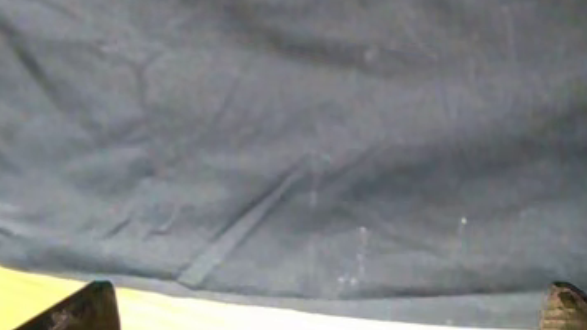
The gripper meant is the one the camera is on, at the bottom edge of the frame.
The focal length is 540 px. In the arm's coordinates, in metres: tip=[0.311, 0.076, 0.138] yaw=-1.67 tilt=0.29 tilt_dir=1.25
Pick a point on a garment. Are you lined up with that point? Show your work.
Garment: pixel (345, 75)
Where the gripper would land: (427, 90)
Error right in the image ≈ -0.037 m
Error up in the image ≈ 0.004 m
Image right, in the arm's axes = (cos(yaw), sin(yaw)) = (cos(-1.67), sin(-1.67)) = (-0.099, -0.995)
Image up, in the arm's axes = (-sin(yaw), cos(yaw)) = (0.995, -0.099)
Move = error right * image right + error up * image up = -0.037 * (-0.099, -0.995) + 0.004 * (0.995, -0.099) = (0.008, 0.036) m
Goal = tip + move = (0.311, 0.076) + (0.008, 0.036) = (0.319, 0.112) m
Distance to move = sqrt(0.008^2 + 0.036^2) = 0.037 m
Lined up (within 0.02 m)? 0.037 >= 0.02, so no
